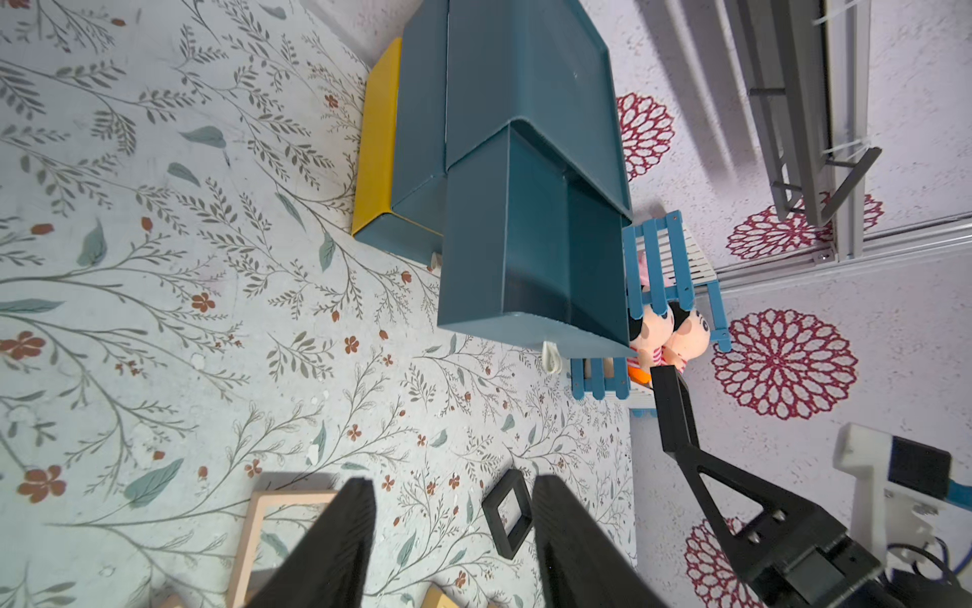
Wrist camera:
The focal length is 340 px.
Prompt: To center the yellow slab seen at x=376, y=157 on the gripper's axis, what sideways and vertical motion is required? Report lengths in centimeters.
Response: 8.6 centimetres to the left and 5.5 centimetres up.

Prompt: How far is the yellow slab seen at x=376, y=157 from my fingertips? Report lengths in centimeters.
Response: 31.9 centimetres.

